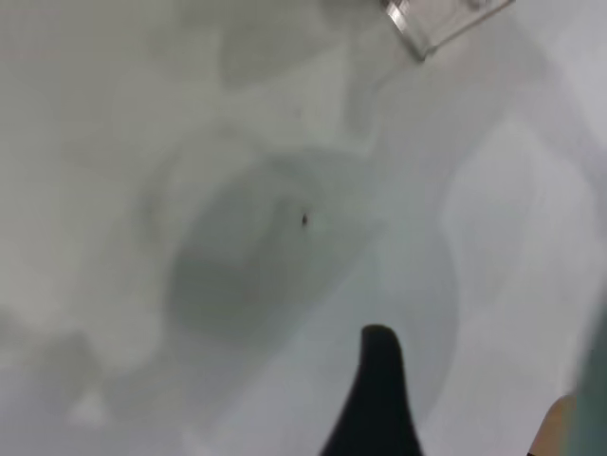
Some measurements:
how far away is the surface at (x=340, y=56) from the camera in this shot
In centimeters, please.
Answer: In this image, the depth of the surface at (x=340, y=56) is roughly 36.2 centimeters.
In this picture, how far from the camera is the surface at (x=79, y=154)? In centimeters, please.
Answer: From the viewpoint of this photo, the surface at (x=79, y=154) is 26.9 centimeters away.
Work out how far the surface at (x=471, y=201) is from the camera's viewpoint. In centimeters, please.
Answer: The distance between the lens and the surface at (x=471, y=201) is 40.6 centimeters.
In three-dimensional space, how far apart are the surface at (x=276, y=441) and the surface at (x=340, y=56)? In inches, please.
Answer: Measured in 3D, the distance from the surface at (x=276, y=441) to the surface at (x=340, y=56) is 9.0 inches.
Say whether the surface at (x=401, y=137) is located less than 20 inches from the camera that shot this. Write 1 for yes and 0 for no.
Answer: 1
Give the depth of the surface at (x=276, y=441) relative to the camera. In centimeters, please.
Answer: The camera is separated from the surface at (x=276, y=441) by 30.8 centimeters.
